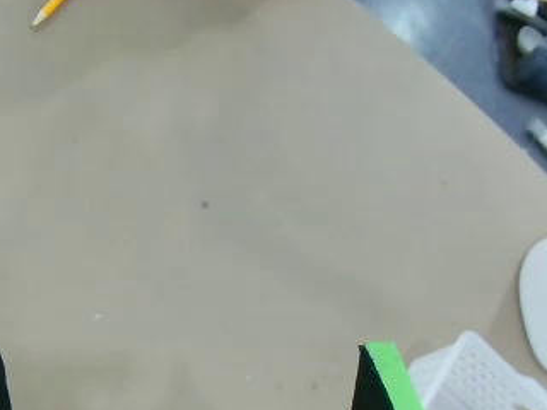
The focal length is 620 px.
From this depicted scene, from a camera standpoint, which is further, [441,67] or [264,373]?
[441,67]

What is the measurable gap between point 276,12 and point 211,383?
31.6 cm

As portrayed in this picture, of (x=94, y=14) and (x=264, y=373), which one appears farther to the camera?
(x=94, y=14)

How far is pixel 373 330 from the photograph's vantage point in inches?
18.28

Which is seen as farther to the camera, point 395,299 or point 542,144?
point 542,144

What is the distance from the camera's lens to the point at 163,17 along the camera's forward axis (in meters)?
0.489

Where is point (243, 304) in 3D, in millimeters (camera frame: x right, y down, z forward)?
(-21, 71, 438)

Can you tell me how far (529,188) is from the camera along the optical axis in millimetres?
560

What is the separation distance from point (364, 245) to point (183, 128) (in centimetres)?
16.7

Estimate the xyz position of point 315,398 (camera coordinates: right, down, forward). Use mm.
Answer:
(32, 140, 434)

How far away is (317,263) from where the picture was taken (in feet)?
1.529

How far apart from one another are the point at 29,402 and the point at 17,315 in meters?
0.060

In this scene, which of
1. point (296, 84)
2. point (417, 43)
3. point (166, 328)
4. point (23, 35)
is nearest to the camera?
point (166, 328)

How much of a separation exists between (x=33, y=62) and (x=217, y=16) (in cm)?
16.0

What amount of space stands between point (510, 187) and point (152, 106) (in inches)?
13.06

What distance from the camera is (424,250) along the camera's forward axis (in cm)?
50.0

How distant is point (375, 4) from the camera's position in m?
1.773

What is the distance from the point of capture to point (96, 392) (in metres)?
0.387

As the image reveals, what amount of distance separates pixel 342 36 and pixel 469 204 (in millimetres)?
186

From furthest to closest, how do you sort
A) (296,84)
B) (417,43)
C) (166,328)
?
(417,43), (296,84), (166,328)

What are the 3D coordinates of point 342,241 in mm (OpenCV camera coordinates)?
(54, 28, 478)

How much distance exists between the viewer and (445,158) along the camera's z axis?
53.6 cm

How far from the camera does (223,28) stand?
0.504 metres
